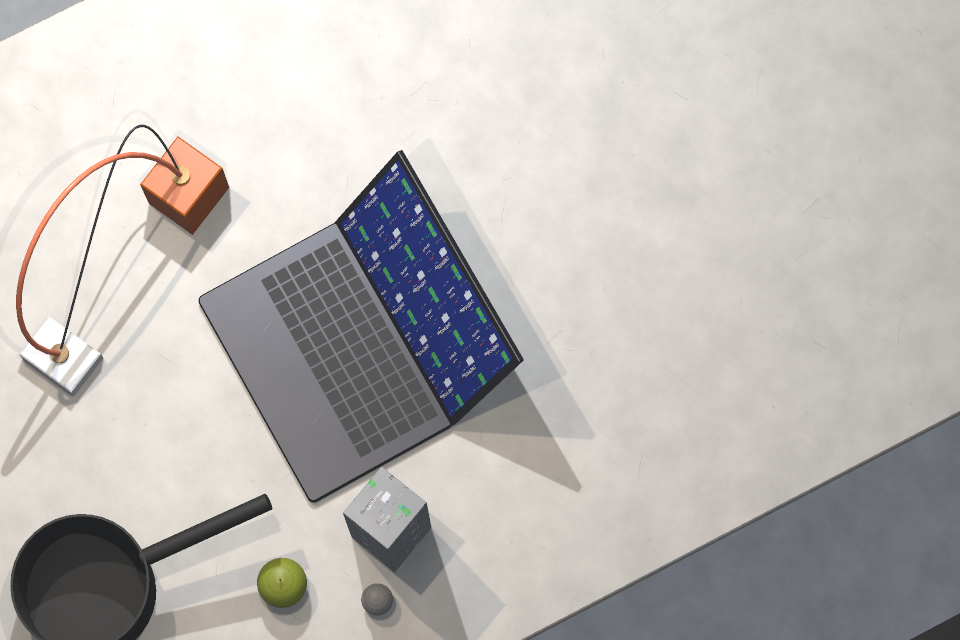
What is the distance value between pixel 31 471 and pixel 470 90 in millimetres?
745

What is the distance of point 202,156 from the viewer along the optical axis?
3.85 meters

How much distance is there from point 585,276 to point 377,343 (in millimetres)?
280

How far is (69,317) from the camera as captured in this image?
12.603ft

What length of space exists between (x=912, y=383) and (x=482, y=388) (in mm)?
551

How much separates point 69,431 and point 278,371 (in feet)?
0.90

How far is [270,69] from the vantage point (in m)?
3.97

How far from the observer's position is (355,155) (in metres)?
3.94

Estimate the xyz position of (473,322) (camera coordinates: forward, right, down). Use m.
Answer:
(3.753, -0.008, 0.003)

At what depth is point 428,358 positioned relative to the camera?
384.6cm

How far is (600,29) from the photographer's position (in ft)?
13.05

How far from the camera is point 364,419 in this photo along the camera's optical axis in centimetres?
385.4

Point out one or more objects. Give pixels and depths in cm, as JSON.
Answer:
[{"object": "laptop", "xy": [363, 335], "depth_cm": 387.8}, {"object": "pot", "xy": [100, 574], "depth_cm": 382.4}]

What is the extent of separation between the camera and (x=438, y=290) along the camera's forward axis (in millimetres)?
3788

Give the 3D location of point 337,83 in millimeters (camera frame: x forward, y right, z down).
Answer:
(3966, -185, -307)
